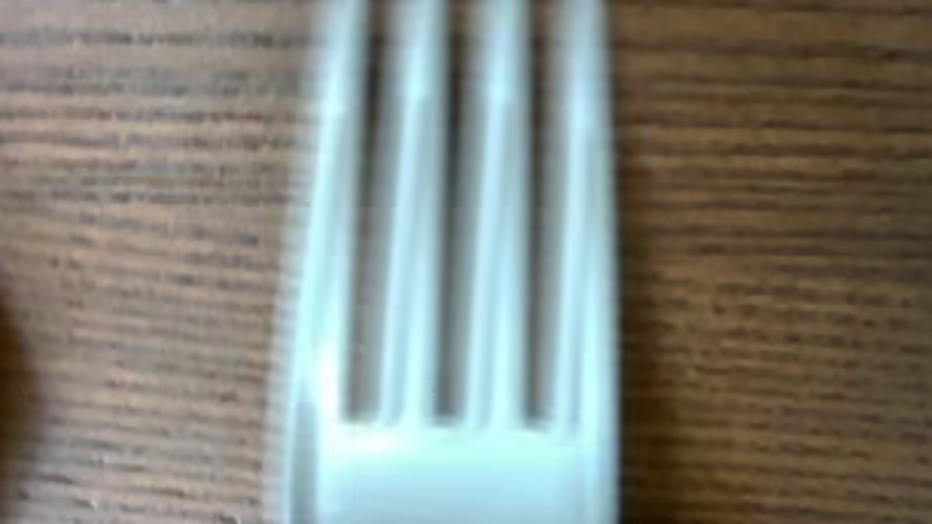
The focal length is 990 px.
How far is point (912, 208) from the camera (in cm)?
8.6
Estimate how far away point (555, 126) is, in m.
0.082
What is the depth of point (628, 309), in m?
0.089
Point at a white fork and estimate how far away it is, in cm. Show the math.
Location: (449, 455)
Opposite edges: (287, 376), (616, 376)
Size in pixels = 616 − 287 = 329 px
Physical size ≈ 2.9 cm
Depth = focal length × physical size ÷ size in pixels = 990 × 2.9 ÷ 329 = 8.7 cm
